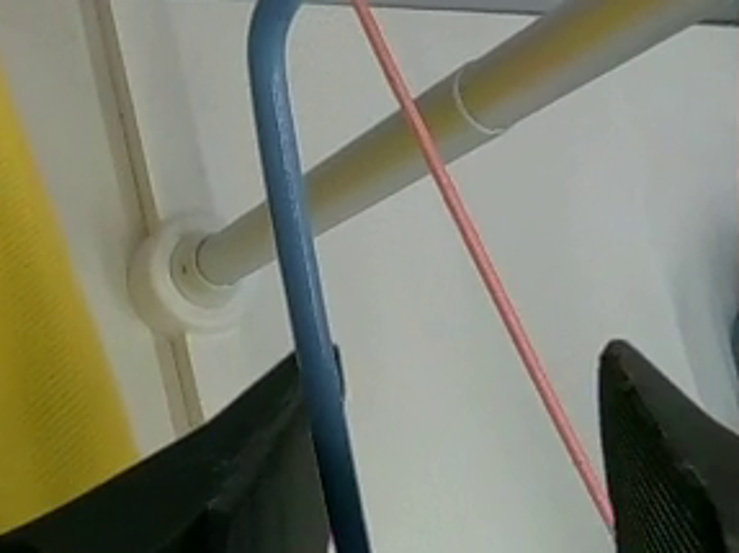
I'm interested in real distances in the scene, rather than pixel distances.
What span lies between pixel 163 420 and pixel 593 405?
28.0cm

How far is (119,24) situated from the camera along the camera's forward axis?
0.506m

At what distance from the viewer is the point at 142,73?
1.663ft

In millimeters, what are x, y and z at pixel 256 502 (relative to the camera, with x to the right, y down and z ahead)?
(-11, 21, 98)

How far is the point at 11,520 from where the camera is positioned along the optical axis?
0.192m

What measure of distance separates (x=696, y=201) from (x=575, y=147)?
0.403 ft

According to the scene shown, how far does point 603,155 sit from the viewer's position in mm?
700

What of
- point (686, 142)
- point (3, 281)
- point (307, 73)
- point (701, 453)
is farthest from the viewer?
point (686, 142)

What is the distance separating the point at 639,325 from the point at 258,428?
0.597 meters

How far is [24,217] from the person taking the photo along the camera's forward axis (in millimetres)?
201

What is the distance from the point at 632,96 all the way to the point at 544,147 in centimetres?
11.1

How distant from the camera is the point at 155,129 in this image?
1.647 feet

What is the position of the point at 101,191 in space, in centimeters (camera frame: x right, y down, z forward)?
(-12.9, -4.2, 50.1)

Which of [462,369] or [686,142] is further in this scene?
[686,142]

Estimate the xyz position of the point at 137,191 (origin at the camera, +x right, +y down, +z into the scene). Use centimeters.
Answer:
(-11.4, -4.2, 50.8)

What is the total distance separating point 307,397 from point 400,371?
44.1cm

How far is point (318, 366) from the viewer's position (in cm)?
12.9

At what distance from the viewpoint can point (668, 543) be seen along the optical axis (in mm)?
95

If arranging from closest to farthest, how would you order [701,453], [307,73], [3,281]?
1. [701,453]
2. [3,281]
3. [307,73]

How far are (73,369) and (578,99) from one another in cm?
56.2

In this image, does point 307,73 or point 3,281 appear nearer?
point 3,281

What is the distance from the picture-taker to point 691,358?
69.3 centimetres

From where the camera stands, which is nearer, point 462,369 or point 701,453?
point 701,453
